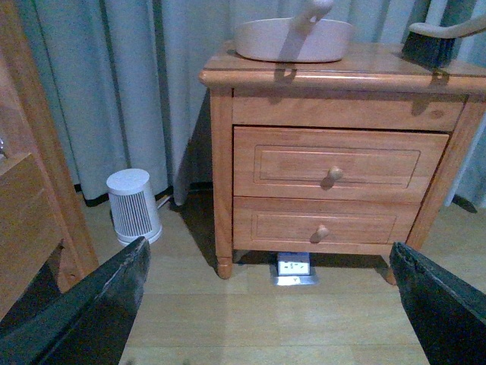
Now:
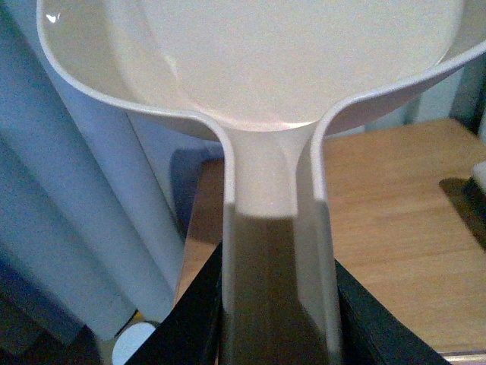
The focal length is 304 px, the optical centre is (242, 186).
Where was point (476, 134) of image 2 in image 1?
hidden
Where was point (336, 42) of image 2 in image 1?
out of view
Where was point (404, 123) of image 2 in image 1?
hidden
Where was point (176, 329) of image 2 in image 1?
on the gripper
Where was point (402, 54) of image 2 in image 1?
out of view
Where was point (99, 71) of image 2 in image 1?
out of view
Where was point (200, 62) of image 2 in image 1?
out of view
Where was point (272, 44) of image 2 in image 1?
out of view
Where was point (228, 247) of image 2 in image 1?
moved
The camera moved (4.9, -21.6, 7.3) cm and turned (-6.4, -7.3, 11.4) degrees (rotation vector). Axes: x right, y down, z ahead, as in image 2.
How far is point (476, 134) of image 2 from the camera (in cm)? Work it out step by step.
In image 1: hidden, so can't triangulate
Depth ≈ 51.2 cm
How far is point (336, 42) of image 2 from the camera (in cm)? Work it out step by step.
In image 1: out of view, so can't triangulate
Depth ≈ 16.9 cm
